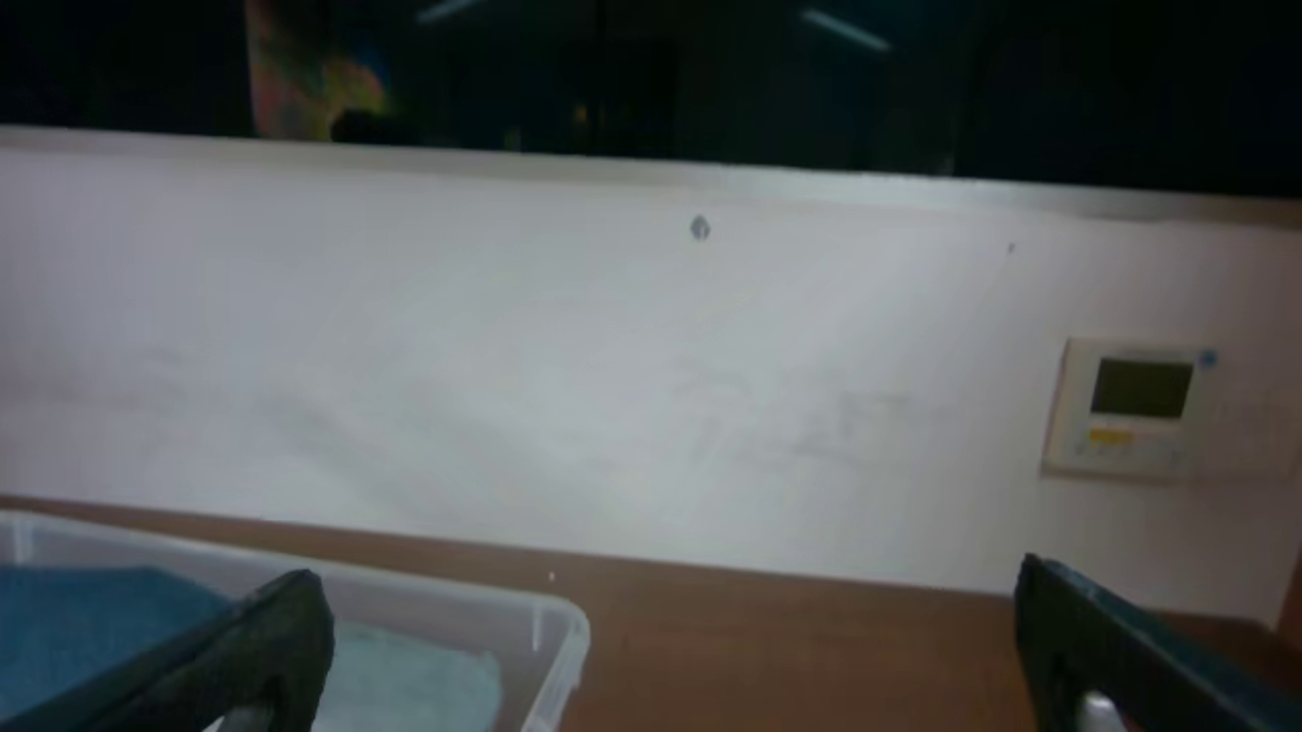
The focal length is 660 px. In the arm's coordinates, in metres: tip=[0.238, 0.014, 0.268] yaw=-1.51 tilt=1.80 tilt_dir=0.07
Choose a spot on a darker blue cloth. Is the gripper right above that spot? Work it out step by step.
Darker blue cloth: at (84, 617)
Spot straight below the gripper: below the picture
Offset right in the picture ≈ -0.263 m
Offset up in the picture ≈ 0.199 m
Picture right, in the arm's axes = (cos(yaw), sin(yaw)) = (cos(-1.51), sin(-1.51)) = (0.061, -0.998)
Picture up, in the arm's axes = (-sin(yaw), cos(yaw)) = (0.998, 0.061)
Move = offset right × picture right + offset up × picture up = -0.263 × (0.061, -0.998) + 0.199 × (0.998, 0.061) = (0.183, 0.275) m
Goal = tip + move = (0.238, 0.014) + (0.183, 0.275) = (0.421, 0.289) m
Length of the move = √(0.183² + 0.275²) = 0.330 m
Lined up (within 0.02 m)? 0.330 ≥ 0.02, so no
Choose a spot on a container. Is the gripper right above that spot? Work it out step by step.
Container: at (525, 627)
Spot straight below the gripper: below the picture
Offset right in the picture ≈ -0.054 m
Offset up in the picture ≈ 0.230 m
Picture right, in the arm's axes = (cos(yaw), sin(yaw)) = (cos(-1.51), sin(-1.51)) = (0.061, -0.998)
Picture up, in the arm's axes = (-sin(yaw), cos(yaw)) = (0.998, 0.061)
Move = offset right × picture right + offset up × picture up = -0.054 × (0.061, -0.998) + 0.230 × (0.998, 0.061) = (0.226, 0.068) m
Goal = tip + move = (0.238, 0.014) + (0.226, 0.068) = (0.464, 0.082) m
Length of the move = √(0.226² + 0.068²) = 0.236 m
Lined up (within 0.02 m)? 0.236 ≥ 0.02, so no
